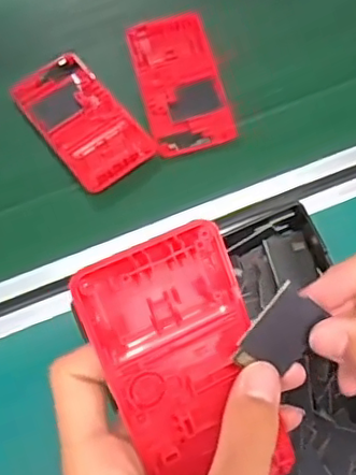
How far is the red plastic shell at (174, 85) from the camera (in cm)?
50.9
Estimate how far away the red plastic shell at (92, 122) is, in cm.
49.9
